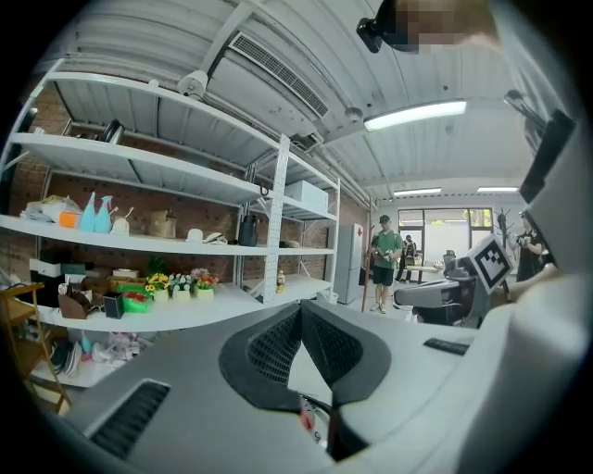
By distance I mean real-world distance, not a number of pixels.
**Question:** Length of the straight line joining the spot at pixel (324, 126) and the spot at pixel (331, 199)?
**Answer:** 1.55 m

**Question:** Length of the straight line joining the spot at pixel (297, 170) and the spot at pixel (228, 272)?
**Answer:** 1.34 m

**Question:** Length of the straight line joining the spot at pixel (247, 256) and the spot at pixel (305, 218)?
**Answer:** 0.93 m

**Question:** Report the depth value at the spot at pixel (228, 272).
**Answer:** 1.41 m

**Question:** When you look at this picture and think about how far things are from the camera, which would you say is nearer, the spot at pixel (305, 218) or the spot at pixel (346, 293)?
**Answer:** the spot at pixel (305, 218)

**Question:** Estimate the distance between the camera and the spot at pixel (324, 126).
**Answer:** 1.81 m

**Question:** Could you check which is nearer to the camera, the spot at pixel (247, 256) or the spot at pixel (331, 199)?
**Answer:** the spot at pixel (247, 256)

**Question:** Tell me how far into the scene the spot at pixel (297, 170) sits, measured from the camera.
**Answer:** 1.43 m

